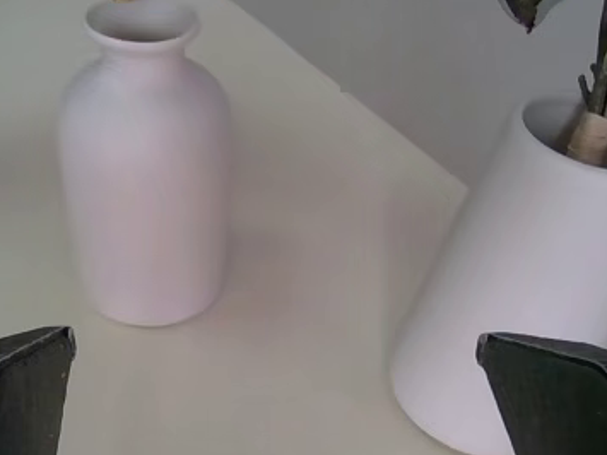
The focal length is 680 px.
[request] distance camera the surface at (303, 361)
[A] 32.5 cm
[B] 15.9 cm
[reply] A
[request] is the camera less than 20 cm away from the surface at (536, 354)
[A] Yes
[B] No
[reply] A
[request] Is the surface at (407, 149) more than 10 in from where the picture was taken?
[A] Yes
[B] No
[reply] A
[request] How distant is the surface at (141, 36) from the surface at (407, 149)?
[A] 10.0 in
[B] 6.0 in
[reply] A
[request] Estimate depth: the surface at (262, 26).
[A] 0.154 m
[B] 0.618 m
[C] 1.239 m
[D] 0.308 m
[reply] B
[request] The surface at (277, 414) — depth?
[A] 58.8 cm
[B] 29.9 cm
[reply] B
